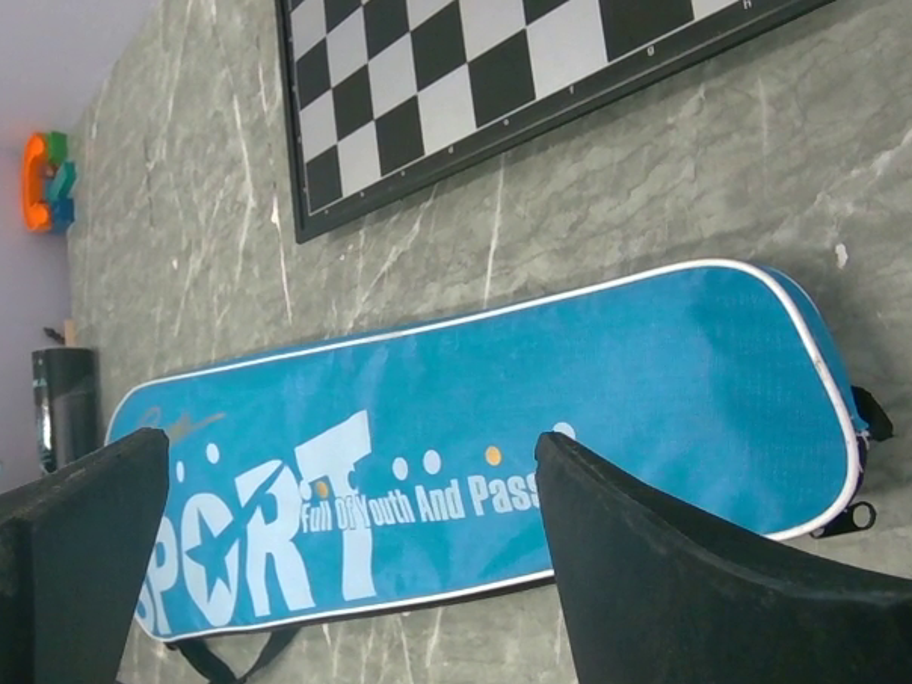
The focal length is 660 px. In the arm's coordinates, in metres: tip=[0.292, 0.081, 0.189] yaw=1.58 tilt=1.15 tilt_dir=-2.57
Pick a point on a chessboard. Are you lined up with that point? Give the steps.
Chessboard: at (431, 82)
Spot straight below the gripper: (660, 413)
Error right in the image: about -0.125 m
Error up in the image: about 0.168 m
Image right, in the arm's axes = (cos(yaw), sin(yaw)) = (cos(1.58), sin(1.58)) = (-0.009, 1.000)
Image up, in the arm's axes = (-sin(yaw), cos(yaw)) = (-1.000, -0.009)
Move = error right * image right + error up * image up = -0.125 * (-0.009, 1.000) + 0.168 * (-1.000, -0.009) = (-0.167, -0.127) m
Target = tip + move = (0.292, 0.081) + (-0.167, -0.127) = (0.125, -0.046) m
Distance to move = sqrt((-0.167)^2 + (-0.127)^2) = 0.210 m
Lined up (within 0.02 m)? 0.210 >= 0.02, so no
